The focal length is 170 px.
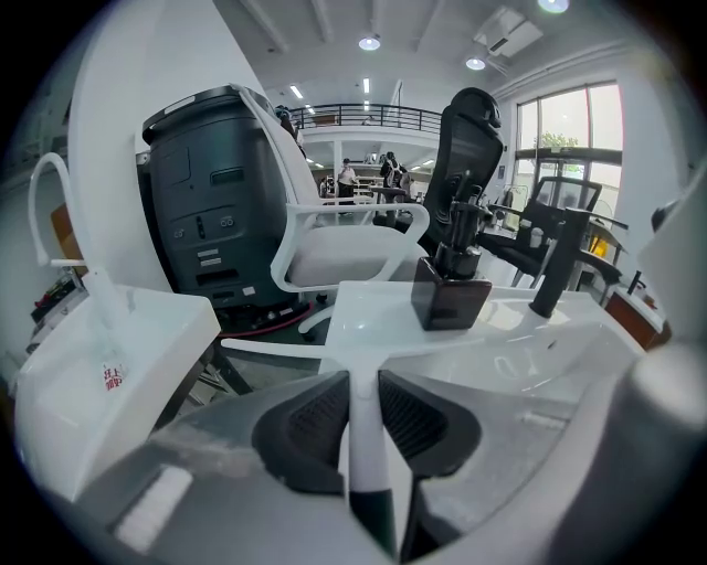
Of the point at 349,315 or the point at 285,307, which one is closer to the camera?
the point at 349,315

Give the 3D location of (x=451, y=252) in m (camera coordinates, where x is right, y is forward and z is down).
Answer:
(0.092, 0.148, -0.033)

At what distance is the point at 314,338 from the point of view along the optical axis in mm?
710

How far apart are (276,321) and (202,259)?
417mm

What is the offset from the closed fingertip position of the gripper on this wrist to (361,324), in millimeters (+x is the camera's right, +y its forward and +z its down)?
(-2, 78, -9)

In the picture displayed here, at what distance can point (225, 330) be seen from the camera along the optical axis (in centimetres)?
65.6

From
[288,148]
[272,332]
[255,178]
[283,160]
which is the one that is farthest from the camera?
[272,332]

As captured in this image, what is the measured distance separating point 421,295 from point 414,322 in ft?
0.111

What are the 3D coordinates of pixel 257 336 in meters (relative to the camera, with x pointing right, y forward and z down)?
(-0.472, 0.716, 0.240)

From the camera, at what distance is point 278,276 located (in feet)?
1.345

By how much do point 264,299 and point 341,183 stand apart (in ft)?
13.553

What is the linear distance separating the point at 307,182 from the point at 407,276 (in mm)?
475

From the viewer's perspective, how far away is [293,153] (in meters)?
0.398

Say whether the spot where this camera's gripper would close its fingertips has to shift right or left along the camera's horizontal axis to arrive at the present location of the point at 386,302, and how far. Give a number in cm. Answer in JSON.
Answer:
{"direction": "right", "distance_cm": 3.1}

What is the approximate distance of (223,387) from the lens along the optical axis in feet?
0.723

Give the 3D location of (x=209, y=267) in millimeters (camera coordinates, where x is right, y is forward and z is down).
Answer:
(-591, 541, -75)

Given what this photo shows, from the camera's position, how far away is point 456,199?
66.2 centimetres

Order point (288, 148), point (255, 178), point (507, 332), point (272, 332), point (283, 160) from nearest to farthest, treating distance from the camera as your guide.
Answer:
point (507, 332) < point (283, 160) < point (288, 148) < point (255, 178) < point (272, 332)

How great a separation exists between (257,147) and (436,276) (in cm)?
67.4

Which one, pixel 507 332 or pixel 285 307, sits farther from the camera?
pixel 285 307

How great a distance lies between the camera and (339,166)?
4173 mm

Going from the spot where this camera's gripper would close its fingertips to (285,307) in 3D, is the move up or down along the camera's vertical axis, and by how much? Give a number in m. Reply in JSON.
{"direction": "down", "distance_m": 0.048}

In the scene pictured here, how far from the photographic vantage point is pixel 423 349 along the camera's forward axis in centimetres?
15.1

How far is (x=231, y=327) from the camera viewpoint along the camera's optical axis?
0.662m

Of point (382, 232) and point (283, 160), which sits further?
point (382, 232)

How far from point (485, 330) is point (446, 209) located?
28.26 inches

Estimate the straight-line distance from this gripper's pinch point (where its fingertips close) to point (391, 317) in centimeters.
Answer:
9.5
